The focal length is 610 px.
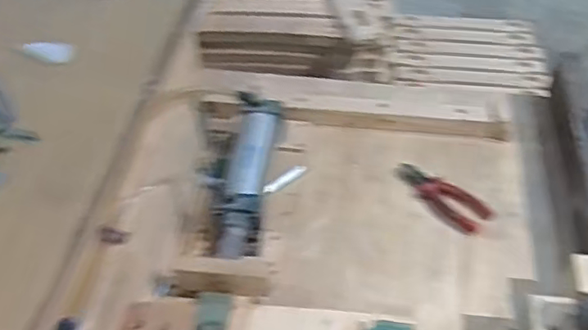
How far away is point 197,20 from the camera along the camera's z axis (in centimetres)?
116.9

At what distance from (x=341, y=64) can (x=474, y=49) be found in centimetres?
89.3

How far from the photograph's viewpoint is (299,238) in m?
0.839

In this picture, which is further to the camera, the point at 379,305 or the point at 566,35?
the point at 566,35

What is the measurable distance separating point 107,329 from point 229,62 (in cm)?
67.8

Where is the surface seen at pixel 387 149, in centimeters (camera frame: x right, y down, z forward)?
(14.7, -2.4, 93.5)

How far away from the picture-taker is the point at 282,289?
2.577 ft

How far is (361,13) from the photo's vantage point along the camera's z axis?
4.099ft

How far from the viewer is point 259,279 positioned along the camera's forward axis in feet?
2.429

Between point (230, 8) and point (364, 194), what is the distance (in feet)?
1.814

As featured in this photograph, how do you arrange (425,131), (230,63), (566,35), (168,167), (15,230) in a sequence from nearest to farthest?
(15,230) → (168,167) → (425,131) → (230,63) → (566,35)

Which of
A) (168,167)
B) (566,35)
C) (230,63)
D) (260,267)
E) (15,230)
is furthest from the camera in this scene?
(566,35)

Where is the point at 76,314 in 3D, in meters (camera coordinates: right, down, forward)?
(-0.236, 0.165, 0.675)

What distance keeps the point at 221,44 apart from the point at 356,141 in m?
0.398

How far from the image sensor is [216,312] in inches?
28.79

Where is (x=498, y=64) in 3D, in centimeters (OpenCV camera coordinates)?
(65.8, -32.3, 192.2)

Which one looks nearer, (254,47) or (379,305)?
(379,305)

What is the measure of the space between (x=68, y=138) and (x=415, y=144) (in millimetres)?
492

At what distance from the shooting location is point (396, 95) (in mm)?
1005

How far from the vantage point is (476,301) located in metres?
0.756

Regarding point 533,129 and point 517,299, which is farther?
point 533,129

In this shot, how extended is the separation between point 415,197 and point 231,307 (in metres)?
0.314

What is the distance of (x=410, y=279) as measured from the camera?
0.788 metres
